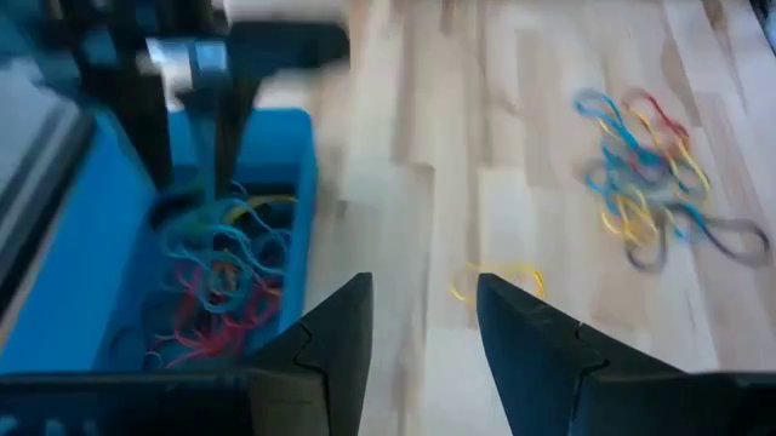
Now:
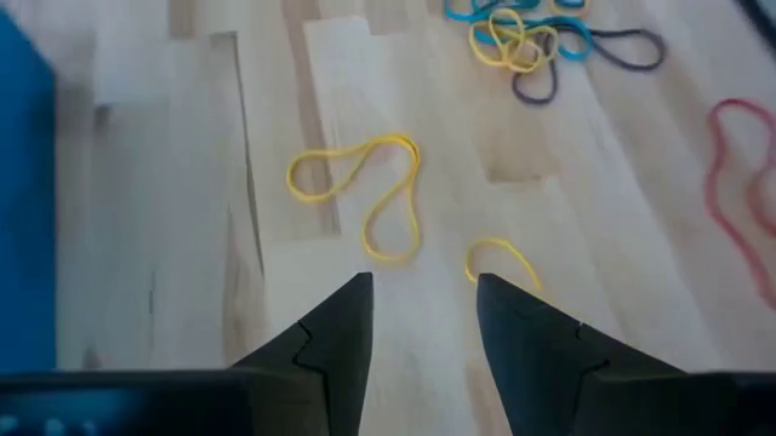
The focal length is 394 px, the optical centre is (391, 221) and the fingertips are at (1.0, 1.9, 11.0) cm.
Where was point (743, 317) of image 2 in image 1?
out of view
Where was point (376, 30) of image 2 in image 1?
[532, 183]
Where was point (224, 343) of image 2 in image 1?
[393, 385]
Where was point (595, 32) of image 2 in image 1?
[708, 219]
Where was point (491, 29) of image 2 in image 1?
[619, 201]
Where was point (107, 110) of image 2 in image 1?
[345, 205]
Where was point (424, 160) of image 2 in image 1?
[546, 290]
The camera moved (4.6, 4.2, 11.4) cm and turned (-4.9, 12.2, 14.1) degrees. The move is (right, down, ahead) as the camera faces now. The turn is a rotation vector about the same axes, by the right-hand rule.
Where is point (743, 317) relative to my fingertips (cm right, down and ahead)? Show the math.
Match in image 1: out of view, so can't triangulate
Depth by eye ≈ 20.5 cm
Right of the camera ≈ 18.6 cm
Down from the camera ≈ 5.1 cm
From the fingertips = (right, down, depth) - fingertips = (18.6, 5.1, 20.5) - (1.0, 1.9, 11.0) = (17.6, 3.2, 9.5) cm
Between the fingers? no
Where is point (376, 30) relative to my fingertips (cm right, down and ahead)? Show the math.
Match in image 1: (532, 183)
Lens distortion: small
Without the rotation = (532, 183) rotated by (4.9, -12.2, -14.1) degrees = (428, 129)
Shift in y = 129 - 30 = 99 px
Pixels from centre = 129 - 221 = -92 px
Depth = (focal length · move down - pixels from centre · move ahead) / shift = (394 · 4.2 - (-92) · 11.4) / 99 = (1654.8 - (-1048.8)) / 99 = 2703.6 / 99 = 27.3 cm
Right of the camera = (x - centre x) · depth / focal length = (376 - 391) · 27.3 / 394 = -1.0 cm
Down from the camera = (y - centre y) · depth / focal length = (30 - 221) · 27.3 / 394 = -13.2 cm
From the fingertips = (right, down, depth) - fingertips = (-1.0, -13.2, 27.3) - (1.0, 1.9, 11.0) = (-2.0, -15.1, 16.3) cm
Between the fingers? no
